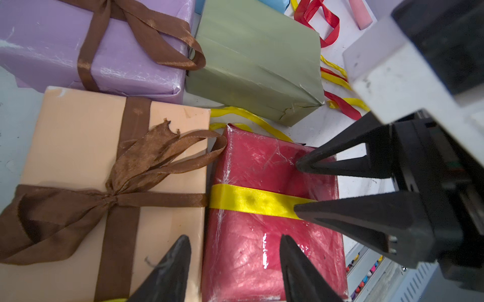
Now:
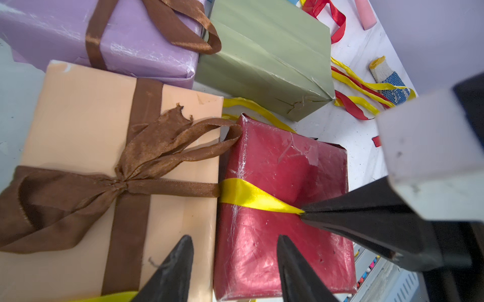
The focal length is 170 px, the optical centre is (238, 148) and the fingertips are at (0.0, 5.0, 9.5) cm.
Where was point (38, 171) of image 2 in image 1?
[36, 189]
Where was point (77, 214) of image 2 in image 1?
[71, 227]
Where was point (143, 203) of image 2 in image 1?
[133, 215]
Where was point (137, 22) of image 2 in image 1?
[125, 46]
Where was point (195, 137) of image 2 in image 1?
[182, 149]
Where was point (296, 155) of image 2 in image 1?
[281, 162]
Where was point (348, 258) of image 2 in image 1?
[338, 263]
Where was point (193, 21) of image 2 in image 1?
[178, 40]
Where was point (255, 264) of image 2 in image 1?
[241, 270]
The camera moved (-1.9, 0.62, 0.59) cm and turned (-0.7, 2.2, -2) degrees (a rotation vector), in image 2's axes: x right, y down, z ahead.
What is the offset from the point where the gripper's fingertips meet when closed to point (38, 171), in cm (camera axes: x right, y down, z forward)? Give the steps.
Match in image 1: (36, 189)
Lens distortion: small
Without the rotation = (36, 189) rotated by (0.7, -2.2, 2) degrees = (19, 181)
Parallax in x = 19 - 38 = -19 px
Pixels from centre = 19 - 238 = -219 px
Depth = (focal length * move right - pixels from centre * move ahead) / parallax = (170 * (-1.9) - (-219) * 0.59) / (-19) = (-323 - (-129.21)) / (-19) = -193.79 / (-19) = 10.2 cm
Right of the camera = (x - centre x) * depth / focal length = (38 - 238) * 10.2 / 170 = -12.0 cm
Down from the camera = (y - centre y) * depth / focal length = (171 - 148) * 10.2 / 170 = 1.4 cm
Offset = (right, down, depth) - fingertips = (-12.0, 1.4, 10.2) - (0.0, 5.0, 9.5) = (-12.0, -3.6, 0.7) cm
Is that point where the fingertips would close? no
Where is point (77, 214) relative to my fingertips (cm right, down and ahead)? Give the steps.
Match in image 1: (71, 227)
Lens distortion: small
Without the rotation = (71, 227) rotated by (0.7, -2.2, 2) degrees = (56, 221)
Parallax in x = 56 - 77 = -21 px
Pixels from centre = 56 - 238 = -182 px
Depth = (focal length * move right - pixels from centre * move ahead) / parallax = (170 * (-1.9) - (-182) * 0.59) / (-21) = (-323 - (-107.38)) / (-21) = -215.62 / (-21) = 10.3 cm
Right of the camera ≈ -9.8 cm
Down from the camera ≈ 3.7 cm
Offset = (right, down, depth) - fingertips = (-9.8, 3.7, 10.3) - (0.0, 5.0, 9.5) = (-9.8, -1.3, 0.8) cm
Is that point where the fingertips would close? no
